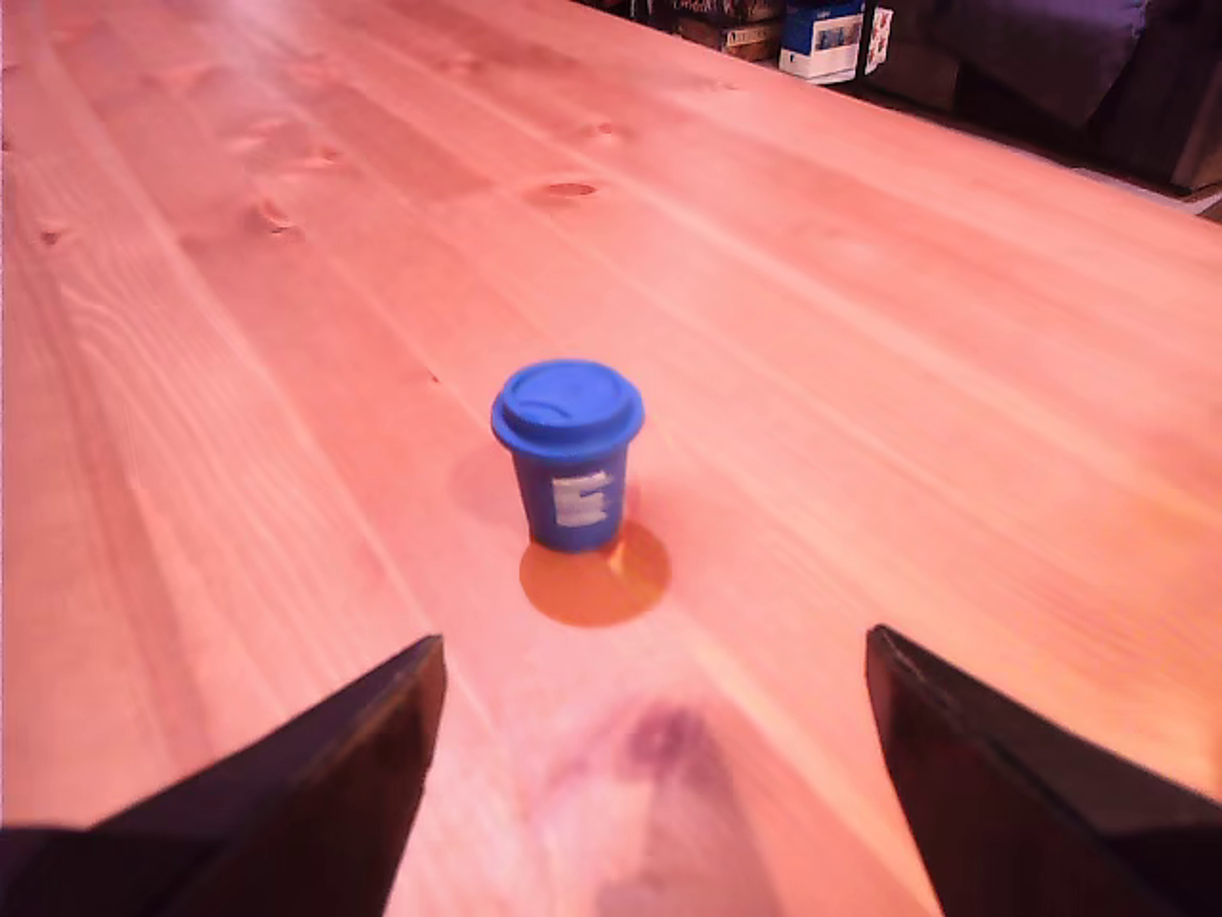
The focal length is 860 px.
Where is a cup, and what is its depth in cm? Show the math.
Pixel: (566, 415)
Edges: (568, 360), (568, 551)
Apparent size = 551 − 360 = 191 px
Physical size ≈ 4.8 cm
Depth = focal length × physical size / apparent size = 860 × 4.8 / 191 = 21.6 cm
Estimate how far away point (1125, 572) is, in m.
0.212
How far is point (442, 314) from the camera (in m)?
0.317
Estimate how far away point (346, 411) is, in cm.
27.0
